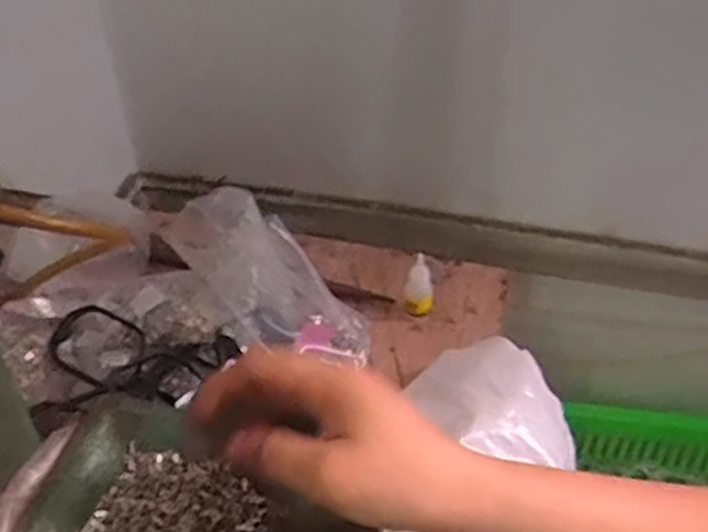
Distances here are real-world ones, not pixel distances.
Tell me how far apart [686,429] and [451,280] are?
903 millimetres

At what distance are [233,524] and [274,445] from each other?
0.329 ft

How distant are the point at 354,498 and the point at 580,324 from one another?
4.706ft

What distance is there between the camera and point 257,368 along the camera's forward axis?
0.37m

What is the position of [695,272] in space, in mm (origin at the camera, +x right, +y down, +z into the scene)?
(733, 13, 1591)

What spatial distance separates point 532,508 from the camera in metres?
0.35

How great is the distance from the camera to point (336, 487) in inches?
13.45

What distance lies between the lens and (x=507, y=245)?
1861 millimetres

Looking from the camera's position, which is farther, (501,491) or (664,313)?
(664,313)

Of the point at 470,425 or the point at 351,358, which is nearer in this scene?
the point at 470,425

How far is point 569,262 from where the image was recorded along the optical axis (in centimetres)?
184.5

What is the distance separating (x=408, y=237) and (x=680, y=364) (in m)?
0.69

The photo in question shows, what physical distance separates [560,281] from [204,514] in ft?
4.55

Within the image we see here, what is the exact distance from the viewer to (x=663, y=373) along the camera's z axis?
163.7cm

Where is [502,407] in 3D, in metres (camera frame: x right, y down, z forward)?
(0.115, 0.110, 0.571)

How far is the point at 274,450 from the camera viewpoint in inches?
14.15

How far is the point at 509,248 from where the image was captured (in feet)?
6.12

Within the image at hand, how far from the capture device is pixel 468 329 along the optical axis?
2.488ft

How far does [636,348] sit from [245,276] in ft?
3.93

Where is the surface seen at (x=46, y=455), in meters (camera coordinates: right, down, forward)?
(-0.193, 0.119, 0.455)

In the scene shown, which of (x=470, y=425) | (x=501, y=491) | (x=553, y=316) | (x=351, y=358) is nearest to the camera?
(x=501, y=491)

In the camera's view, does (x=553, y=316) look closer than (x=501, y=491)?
No

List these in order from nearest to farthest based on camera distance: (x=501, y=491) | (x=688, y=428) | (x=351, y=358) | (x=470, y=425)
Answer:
1. (x=501, y=491)
2. (x=470, y=425)
3. (x=351, y=358)
4. (x=688, y=428)
